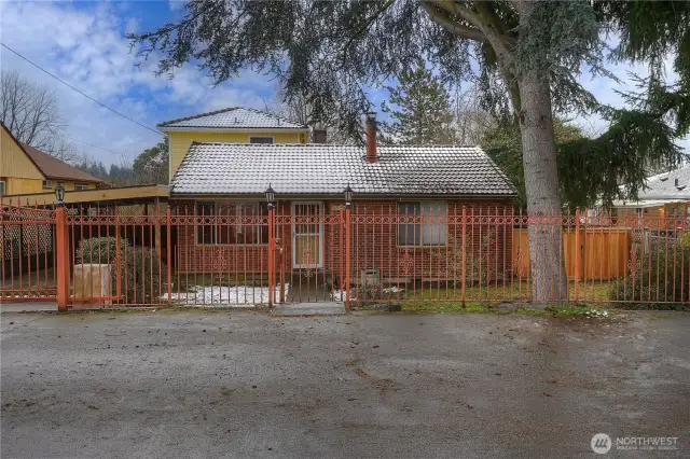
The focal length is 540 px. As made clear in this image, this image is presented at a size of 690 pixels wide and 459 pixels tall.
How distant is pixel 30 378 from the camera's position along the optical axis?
19.5 feet

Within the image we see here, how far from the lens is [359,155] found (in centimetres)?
1848

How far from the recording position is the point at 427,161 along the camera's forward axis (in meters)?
17.8

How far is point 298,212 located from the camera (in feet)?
53.3

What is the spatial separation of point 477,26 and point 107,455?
1026cm

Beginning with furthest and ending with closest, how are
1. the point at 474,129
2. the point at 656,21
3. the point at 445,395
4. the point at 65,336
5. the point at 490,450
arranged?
the point at 474,129
the point at 656,21
the point at 65,336
the point at 445,395
the point at 490,450

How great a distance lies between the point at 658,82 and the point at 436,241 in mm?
7108

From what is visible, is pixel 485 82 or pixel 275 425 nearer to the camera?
pixel 275 425

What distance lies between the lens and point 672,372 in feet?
20.6

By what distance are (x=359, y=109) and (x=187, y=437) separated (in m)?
10.7

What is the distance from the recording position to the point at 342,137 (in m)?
14.9

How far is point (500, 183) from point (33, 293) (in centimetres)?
1234

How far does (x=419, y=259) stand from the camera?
52.0ft

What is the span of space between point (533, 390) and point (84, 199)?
40.2ft

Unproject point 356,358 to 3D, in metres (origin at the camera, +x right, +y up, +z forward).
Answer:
(0.14, -1.63, 6.79)

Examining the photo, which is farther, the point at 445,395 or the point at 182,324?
the point at 182,324

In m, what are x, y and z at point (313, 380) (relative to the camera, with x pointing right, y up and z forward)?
(-0.35, -1.67, 5.91)

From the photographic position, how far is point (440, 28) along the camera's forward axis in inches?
542

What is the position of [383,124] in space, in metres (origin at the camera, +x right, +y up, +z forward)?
(1.11, 3.06, 15.62)

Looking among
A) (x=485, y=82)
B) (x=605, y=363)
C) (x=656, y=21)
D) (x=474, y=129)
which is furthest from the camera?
(x=474, y=129)

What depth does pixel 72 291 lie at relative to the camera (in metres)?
9.87

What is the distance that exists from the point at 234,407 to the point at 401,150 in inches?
580

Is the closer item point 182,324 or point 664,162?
point 182,324
